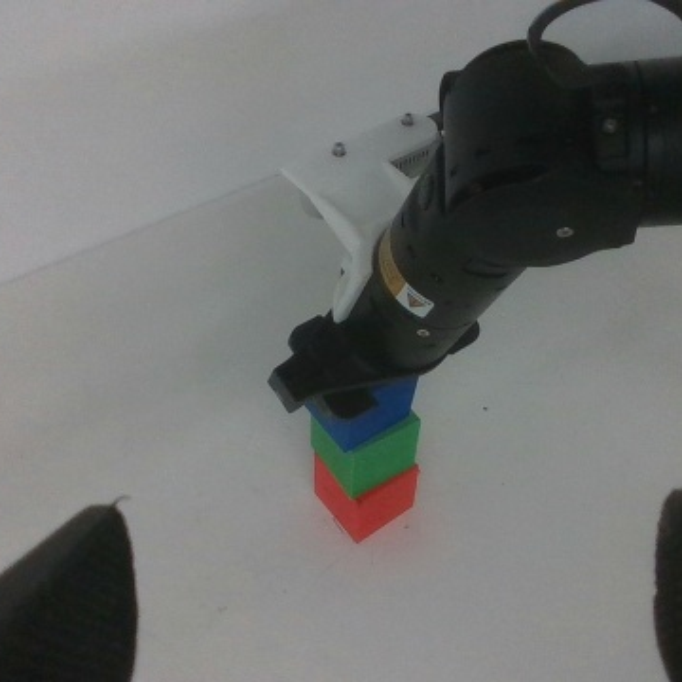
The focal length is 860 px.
(1) If the end effector travels 200 mm straight along where it's pointed, does it stop short of the green cube?
1) No
2) Yes
Solution: 2
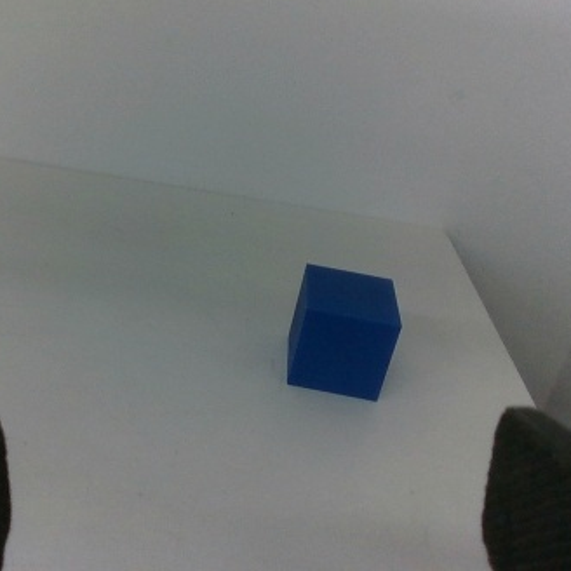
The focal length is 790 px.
(2) If the end effector travels 600 mm straight along where it's pointed, does it stop short of the blue cube?
1) No
2) Yes
Solution: 1
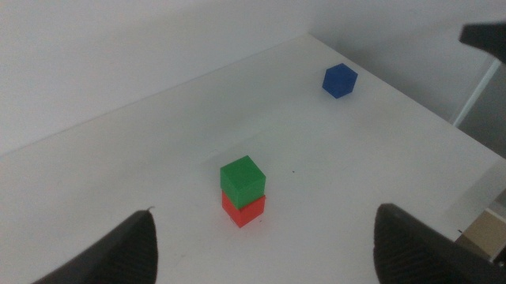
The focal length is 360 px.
(3) If the end effector travels 500 mm straight along where it's pointed, does it stop short of the green cube?
1) No
2) Yes
Solution: 1
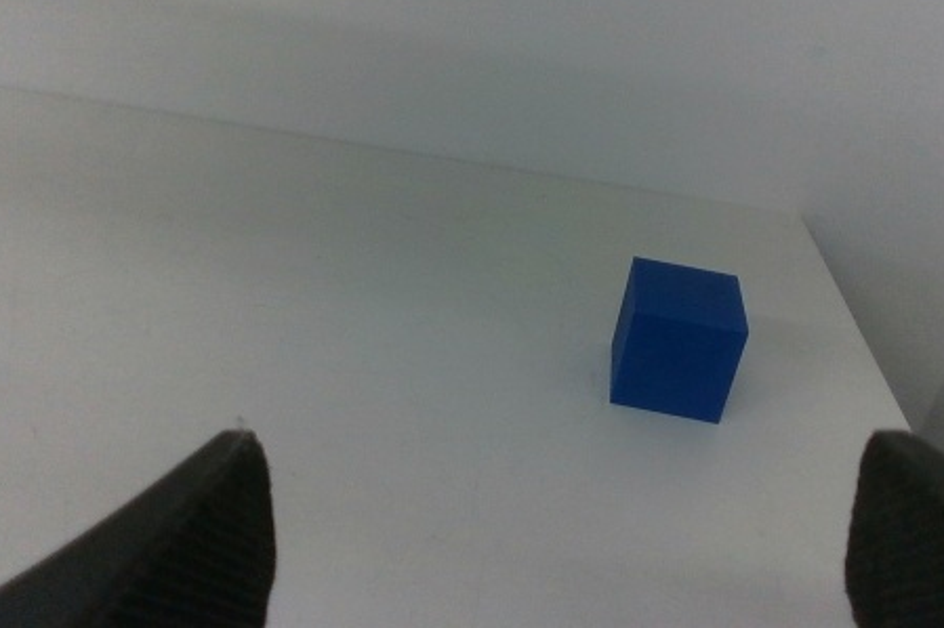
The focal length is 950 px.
(4) If the end effector travels 500 mm straight along where it's pointed, does it stop short of the blue cube?
1) No
2) Yes
Solution: 1
